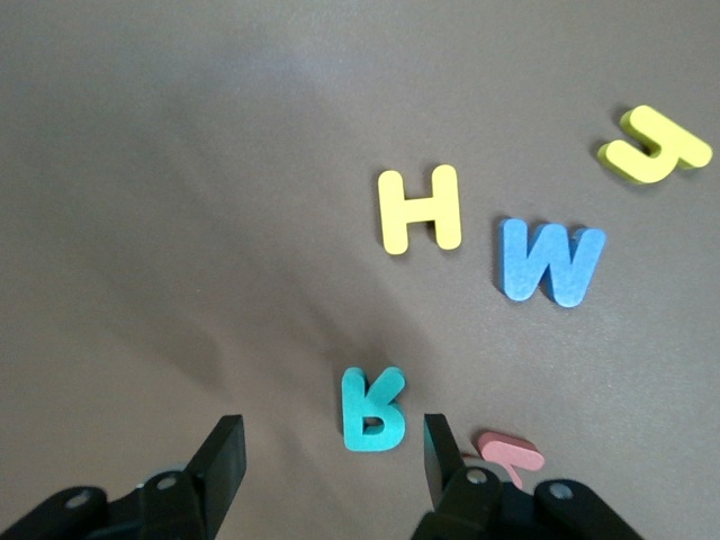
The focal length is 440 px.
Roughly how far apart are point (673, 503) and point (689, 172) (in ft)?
0.45

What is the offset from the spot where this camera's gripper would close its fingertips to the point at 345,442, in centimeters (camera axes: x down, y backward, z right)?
(1.1, -1.5, 0.4)

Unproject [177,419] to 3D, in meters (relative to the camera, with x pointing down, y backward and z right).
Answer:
(0.064, -0.189, -0.081)

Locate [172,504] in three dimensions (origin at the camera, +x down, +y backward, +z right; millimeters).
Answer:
(55, -102, -45)

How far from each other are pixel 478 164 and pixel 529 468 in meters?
0.12

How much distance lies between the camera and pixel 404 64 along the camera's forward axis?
0.17 metres

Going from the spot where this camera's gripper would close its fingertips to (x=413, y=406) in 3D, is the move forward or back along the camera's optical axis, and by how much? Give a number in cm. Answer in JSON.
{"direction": "forward", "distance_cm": 1.9}

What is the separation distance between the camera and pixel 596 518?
0.09m

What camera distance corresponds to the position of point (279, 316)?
18.1 centimetres

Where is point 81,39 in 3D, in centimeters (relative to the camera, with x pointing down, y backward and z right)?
(-9.2, -17.1, -11.1)

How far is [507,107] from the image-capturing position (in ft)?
0.55

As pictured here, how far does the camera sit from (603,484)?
0.18 m

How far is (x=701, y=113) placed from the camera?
0.16 meters

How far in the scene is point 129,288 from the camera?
183mm

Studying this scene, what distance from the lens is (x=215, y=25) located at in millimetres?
168

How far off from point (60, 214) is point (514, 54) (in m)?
0.19

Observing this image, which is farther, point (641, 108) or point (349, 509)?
point (349, 509)

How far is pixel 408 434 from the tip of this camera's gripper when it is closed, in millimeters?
38

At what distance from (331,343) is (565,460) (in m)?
0.11

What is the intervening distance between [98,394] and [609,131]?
0.24 m

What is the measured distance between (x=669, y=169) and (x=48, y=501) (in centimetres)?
21.6

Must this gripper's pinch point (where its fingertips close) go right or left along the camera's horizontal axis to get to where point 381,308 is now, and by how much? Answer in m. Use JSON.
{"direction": "right", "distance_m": 0.019}

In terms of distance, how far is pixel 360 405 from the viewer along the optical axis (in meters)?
0.18
